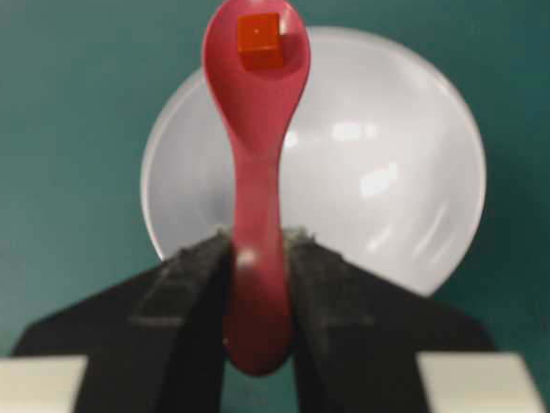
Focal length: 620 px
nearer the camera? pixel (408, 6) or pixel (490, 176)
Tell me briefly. That would be pixel (490, 176).
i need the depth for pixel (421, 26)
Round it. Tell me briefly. Looks like 40 cm.
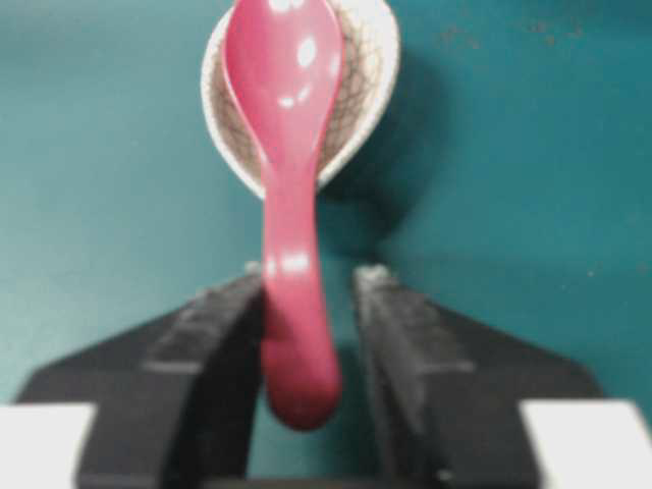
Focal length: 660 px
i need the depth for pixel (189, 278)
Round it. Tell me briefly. Looks like 21 cm.
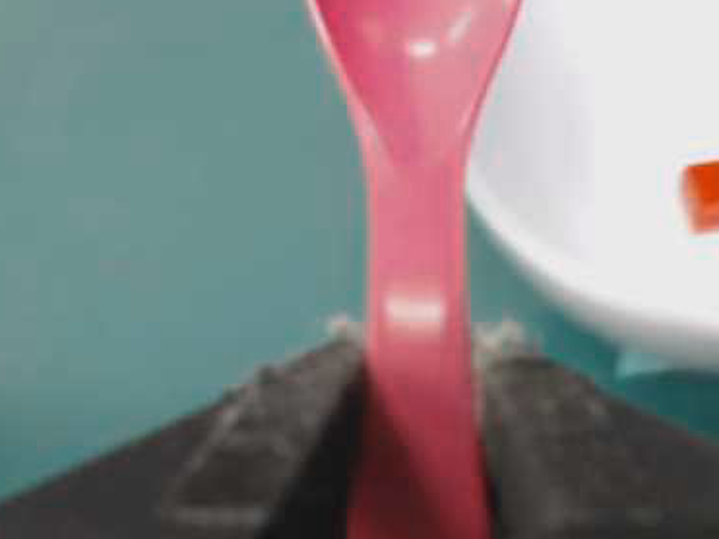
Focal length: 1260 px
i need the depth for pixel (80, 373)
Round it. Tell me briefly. Looks like 36 cm.
